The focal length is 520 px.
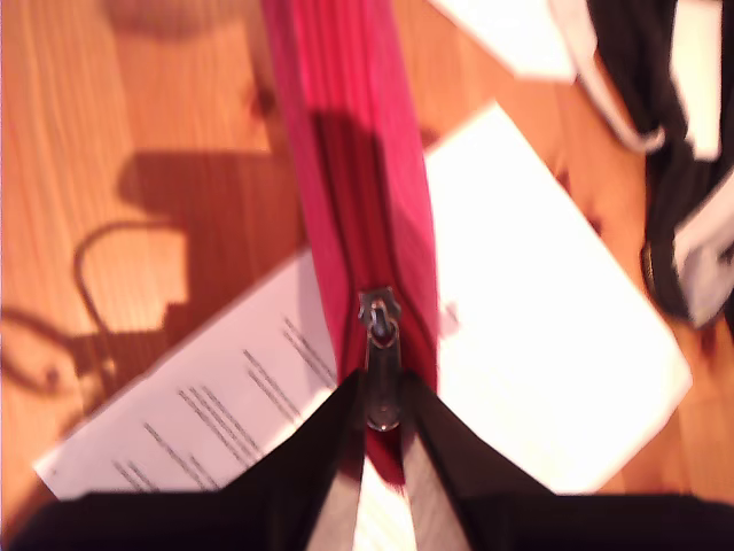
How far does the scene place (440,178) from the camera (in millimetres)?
285

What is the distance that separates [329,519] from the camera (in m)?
0.084

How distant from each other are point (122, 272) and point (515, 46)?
24.3 cm

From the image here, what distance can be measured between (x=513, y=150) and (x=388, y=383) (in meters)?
0.212

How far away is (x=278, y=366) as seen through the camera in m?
0.263

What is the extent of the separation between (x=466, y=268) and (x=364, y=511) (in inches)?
5.50

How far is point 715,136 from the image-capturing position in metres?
0.318

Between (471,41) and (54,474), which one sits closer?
(54,474)

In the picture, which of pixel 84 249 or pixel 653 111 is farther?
pixel 653 111

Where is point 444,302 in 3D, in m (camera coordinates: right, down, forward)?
(0.038, 0.013, 0.284)

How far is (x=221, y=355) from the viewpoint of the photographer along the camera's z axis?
25.7cm

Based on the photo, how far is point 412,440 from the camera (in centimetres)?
10.4

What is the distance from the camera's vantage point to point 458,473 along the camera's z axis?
0.083 meters

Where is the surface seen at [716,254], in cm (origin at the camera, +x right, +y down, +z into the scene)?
(19.7, -1.4, 30.0)

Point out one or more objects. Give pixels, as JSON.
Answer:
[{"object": "zipper", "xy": [367, 206]}]

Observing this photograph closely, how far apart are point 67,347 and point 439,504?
0.220 m

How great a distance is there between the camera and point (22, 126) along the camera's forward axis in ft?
0.787

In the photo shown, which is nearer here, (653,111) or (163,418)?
(163,418)
